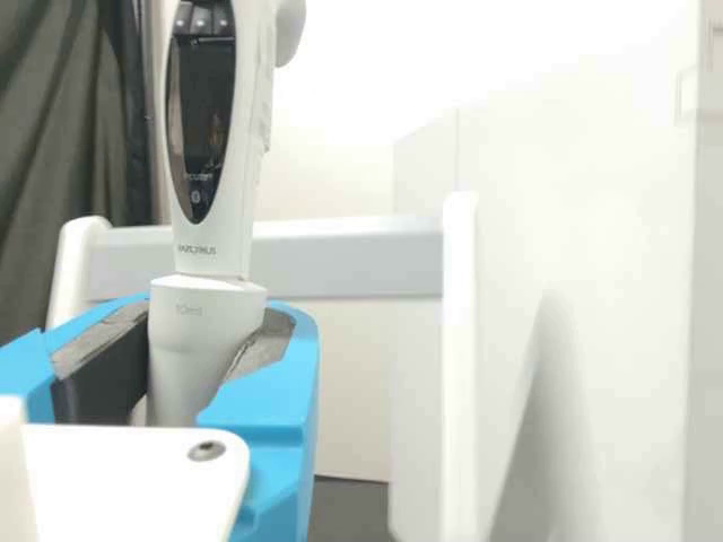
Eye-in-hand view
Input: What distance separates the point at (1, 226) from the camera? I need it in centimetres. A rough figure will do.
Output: About 104 centimetres.
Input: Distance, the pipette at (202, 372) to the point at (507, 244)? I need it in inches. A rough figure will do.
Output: Around 11 inches, point to point.
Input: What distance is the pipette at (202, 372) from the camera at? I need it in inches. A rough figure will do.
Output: Approximately 4 inches.
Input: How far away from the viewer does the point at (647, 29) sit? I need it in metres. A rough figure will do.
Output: 0.24 metres or so.
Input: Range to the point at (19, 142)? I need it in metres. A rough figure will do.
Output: Maybe 1.06 metres.
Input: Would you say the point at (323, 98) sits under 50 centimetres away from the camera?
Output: no
